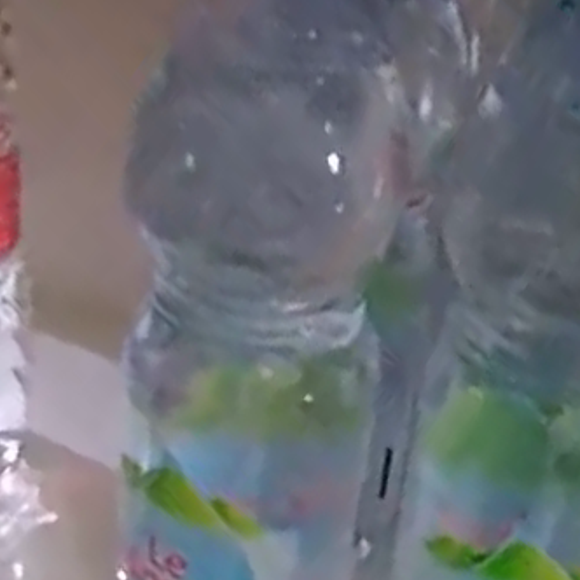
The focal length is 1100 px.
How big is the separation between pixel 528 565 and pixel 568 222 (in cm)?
8.4

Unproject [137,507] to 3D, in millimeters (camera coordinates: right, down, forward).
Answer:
(-41, 58, 292)

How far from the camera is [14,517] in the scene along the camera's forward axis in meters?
0.416

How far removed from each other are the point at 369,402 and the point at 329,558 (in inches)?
1.71

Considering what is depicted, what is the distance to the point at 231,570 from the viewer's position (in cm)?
27.6

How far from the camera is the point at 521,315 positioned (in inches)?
10.63

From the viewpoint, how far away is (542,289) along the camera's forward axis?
0.882 feet

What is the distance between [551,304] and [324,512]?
3.12 inches

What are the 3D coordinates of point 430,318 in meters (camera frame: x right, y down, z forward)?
(0.035, 0.007, 0.273)

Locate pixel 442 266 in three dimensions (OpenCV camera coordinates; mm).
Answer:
(38, -6, 270)

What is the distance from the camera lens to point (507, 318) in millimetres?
271

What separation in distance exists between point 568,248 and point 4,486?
24.7 centimetres

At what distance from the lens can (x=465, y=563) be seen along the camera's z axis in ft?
0.870

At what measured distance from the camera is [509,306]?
0.270 meters

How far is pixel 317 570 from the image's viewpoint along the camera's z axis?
0.938 ft

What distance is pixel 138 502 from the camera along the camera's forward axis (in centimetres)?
29.2
